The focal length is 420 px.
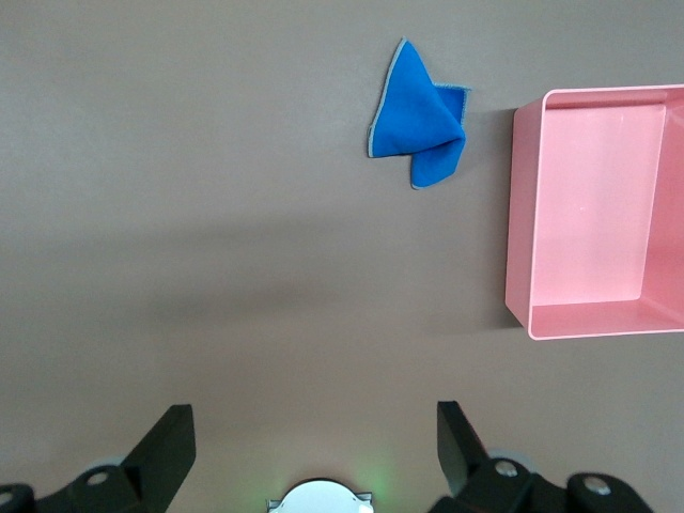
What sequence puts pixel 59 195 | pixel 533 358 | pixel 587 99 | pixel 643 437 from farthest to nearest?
pixel 643 437
pixel 533 358
pixel 59 195
pixel 587 99

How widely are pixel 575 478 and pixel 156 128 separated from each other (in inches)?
24.43

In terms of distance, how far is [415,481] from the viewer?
0.732m

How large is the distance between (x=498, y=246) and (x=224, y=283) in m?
0.423

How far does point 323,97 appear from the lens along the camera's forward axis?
57.5cm

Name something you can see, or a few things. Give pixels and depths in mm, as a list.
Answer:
- cloth (419, 119): 560 mm

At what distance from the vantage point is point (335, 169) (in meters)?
0.599

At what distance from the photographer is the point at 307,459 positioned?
2.343 feet

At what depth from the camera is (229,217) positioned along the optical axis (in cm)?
61.0

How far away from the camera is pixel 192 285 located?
633 millimetres

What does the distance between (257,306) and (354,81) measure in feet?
1.181

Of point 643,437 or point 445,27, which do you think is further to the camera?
point 643,437

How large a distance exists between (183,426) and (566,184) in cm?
62.9

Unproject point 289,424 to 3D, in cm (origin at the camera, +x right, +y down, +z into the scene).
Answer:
(-9.4, 28.2, 69.6)

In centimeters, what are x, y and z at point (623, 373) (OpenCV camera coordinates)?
(47.0, 19.5, 69.0)

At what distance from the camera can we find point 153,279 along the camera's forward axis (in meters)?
0.629

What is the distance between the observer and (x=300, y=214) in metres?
0.612

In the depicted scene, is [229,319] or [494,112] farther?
[229,319]
